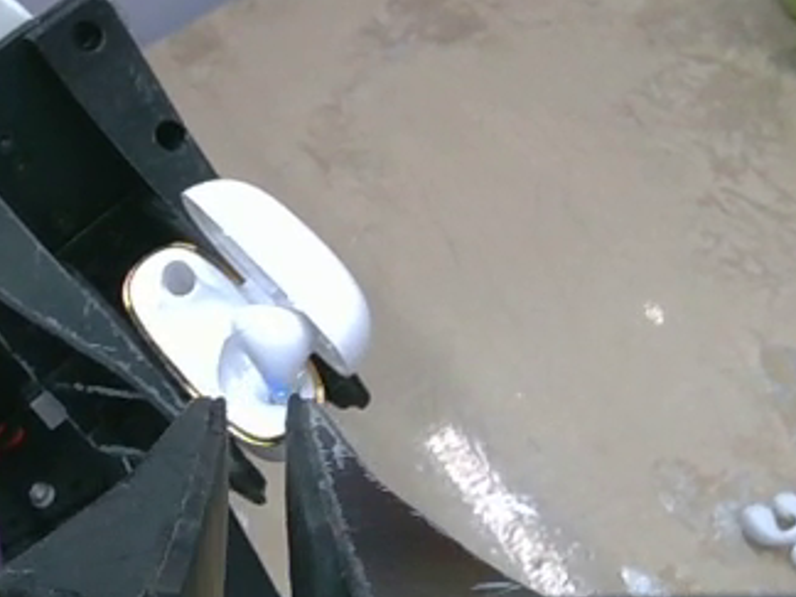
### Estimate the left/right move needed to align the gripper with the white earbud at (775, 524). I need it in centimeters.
right 22.2 centimeters

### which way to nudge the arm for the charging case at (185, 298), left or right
left

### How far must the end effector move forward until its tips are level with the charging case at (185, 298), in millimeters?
54 millimeters

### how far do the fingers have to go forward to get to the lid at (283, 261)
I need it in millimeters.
48 millimeters

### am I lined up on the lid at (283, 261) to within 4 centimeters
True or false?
true

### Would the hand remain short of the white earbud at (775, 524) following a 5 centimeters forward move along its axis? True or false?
true

